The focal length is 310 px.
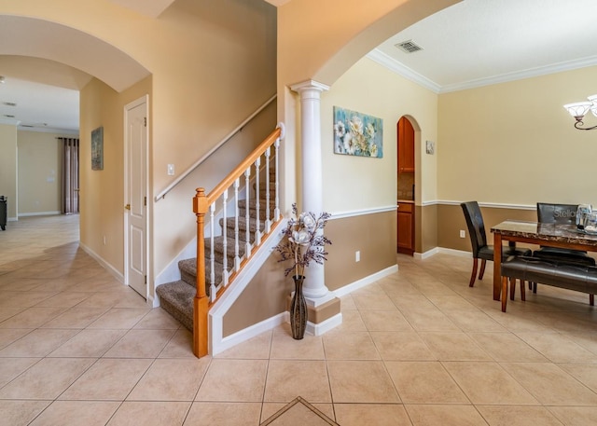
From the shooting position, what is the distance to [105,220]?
169 inches

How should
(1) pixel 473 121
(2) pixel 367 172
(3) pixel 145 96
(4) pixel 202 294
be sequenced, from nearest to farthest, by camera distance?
(4) pixel 202 294, (3) pixel 145 96, (2) pixel 367 172, (1) pixel 473 121

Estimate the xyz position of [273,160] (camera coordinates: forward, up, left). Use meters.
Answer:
(3.81, 0.65, 0.31)

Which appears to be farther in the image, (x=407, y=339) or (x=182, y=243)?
(x=182, y=243)

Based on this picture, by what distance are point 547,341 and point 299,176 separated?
237cm

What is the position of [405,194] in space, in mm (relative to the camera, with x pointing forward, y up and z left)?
(5309, 322, -1841)

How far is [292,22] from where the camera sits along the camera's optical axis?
103 inches

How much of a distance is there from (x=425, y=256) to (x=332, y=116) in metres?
3.02

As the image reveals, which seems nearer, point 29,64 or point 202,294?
point 202,294

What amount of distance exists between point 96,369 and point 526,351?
9.91ft

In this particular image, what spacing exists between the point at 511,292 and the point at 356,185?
1.96m

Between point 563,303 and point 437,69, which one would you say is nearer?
point 563,303

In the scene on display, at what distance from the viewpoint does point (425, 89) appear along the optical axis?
16.0 feet

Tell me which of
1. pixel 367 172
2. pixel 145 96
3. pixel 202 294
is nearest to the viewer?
pixel 202 294

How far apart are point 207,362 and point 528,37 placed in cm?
447

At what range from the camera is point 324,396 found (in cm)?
180

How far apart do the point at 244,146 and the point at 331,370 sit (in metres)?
2.65

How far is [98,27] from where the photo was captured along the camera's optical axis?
2.56 meters

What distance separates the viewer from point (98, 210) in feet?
15.0

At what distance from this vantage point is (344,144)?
10.9 ft

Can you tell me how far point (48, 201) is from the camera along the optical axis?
10234 mm

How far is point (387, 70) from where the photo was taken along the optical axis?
401 cm

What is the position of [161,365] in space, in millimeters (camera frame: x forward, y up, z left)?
(2078, -1032, 922)
